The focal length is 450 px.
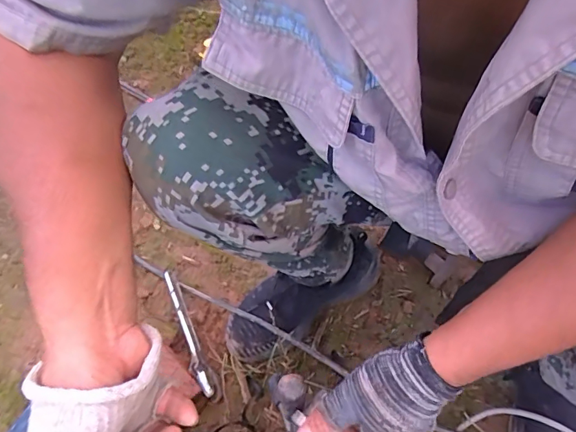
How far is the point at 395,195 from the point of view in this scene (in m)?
0.330

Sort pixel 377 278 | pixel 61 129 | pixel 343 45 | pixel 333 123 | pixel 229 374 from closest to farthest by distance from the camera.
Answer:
pixel 343 45, pixel 333 123, pixel 61 129, pixel 229 374, pixel 377 278

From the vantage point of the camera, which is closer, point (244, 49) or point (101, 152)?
point (244, 49)

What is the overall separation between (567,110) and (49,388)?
33.6 cm

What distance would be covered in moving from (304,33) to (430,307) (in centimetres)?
58.8

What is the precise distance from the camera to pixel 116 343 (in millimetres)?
310

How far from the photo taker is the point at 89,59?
13.43 inches

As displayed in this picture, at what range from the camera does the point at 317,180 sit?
0.383 m

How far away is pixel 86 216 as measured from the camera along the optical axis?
1.061 ft

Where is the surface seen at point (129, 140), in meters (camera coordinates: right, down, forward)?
(-0.121, -0.058, 0.360)

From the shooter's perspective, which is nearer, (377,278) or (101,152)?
(101,152)

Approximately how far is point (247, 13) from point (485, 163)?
7.67 inches

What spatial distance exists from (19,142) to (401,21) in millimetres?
259

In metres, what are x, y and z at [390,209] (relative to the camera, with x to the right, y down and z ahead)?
(0.083, -0.005, 0.359)

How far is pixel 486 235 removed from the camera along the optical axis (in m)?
0.348

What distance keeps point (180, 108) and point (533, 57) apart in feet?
0.777

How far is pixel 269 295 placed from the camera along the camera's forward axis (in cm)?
70.2

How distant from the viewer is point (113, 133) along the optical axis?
0.356 meters

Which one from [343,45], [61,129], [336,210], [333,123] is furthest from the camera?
[336,210]

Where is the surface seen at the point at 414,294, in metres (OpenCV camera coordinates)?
(0.218, 0.136, 0.762)

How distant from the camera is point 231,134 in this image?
329mm

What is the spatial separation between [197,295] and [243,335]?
14.1cm

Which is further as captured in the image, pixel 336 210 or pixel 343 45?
pixel 336 210
